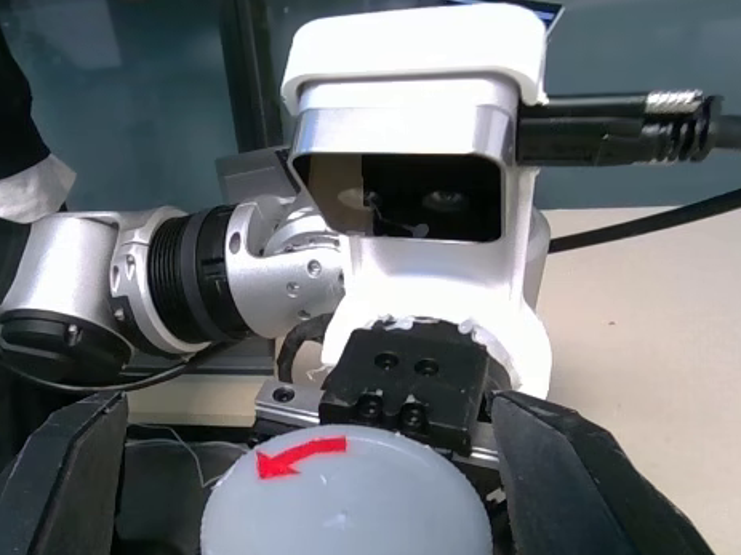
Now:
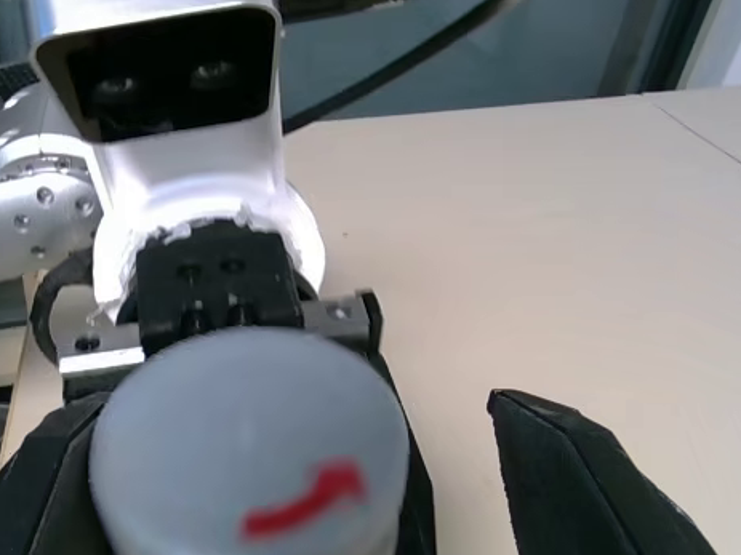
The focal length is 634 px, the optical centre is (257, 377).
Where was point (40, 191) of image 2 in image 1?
[311, 263]
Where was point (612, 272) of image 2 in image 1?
out of view
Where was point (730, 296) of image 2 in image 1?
out of view
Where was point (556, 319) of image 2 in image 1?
out of view
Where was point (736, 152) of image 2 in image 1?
out of view
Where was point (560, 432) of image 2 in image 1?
on the gripper
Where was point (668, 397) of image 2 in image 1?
out of view
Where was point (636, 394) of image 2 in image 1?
out of view
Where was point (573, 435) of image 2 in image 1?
on the gripper
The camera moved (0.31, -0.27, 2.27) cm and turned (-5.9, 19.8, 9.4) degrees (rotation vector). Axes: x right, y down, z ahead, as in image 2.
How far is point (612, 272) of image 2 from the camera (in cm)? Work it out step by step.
Same point in image 1: out of view, so can't triangulate
Depth ≈ 42.5 cm
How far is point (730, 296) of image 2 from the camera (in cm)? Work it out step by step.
Same point in image 1: out of view, so can't triangulate
Depth ≈ 39.9 cm
